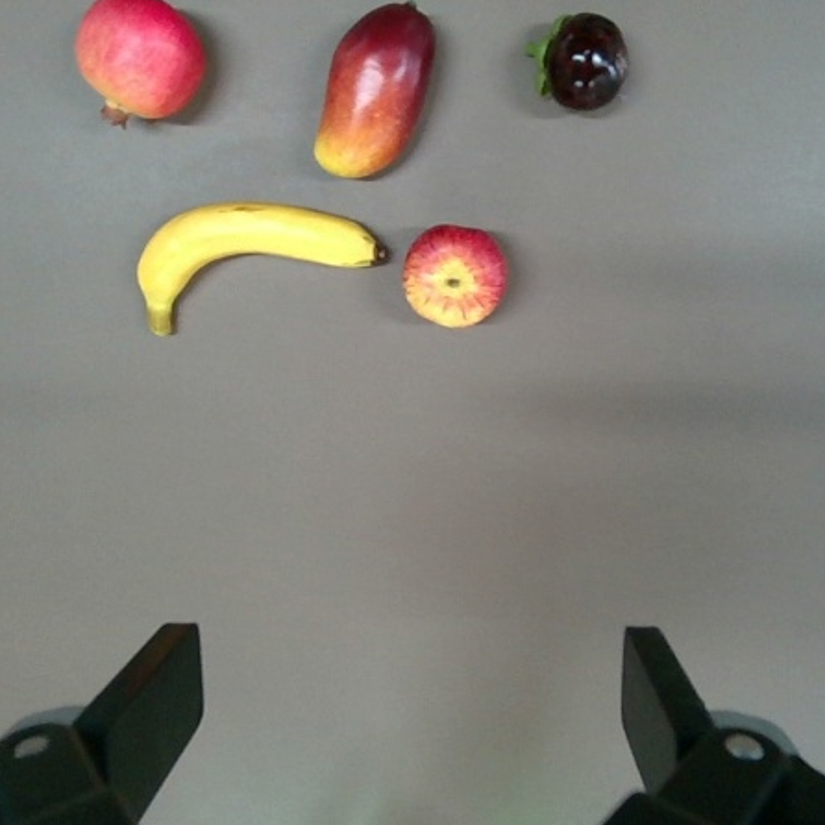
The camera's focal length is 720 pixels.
- After the wrist spins the camera 180 degrees about its viewing axis, where does the banana appear, left or right?
- Right.
- Which way should the wrist shift in the image, right or left, to go from hovering above the dark fruit at (x=581, y=60) to hovering above the banana?
- Left.
- From the camera's view, which way should the apple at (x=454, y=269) be slid if it is meant to get closer to the dark fruit at (x=581, y=60) sideways: left or right?
- Right.
